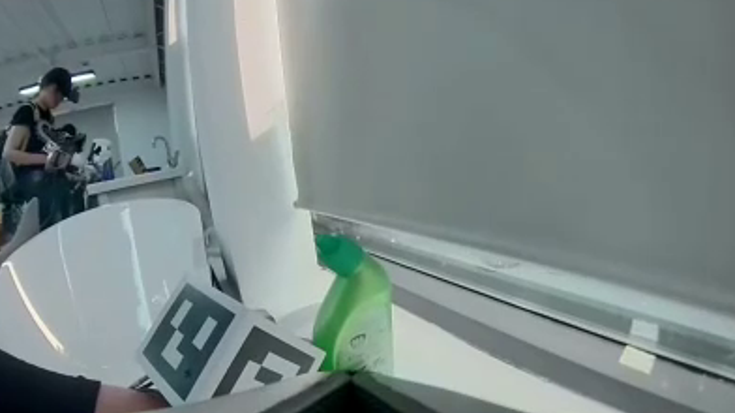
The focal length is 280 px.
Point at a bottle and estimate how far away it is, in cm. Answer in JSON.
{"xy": [353, 327], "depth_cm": 24.5}
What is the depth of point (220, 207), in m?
0.592
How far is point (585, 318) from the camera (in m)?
0.324
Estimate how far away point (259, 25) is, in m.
0.499
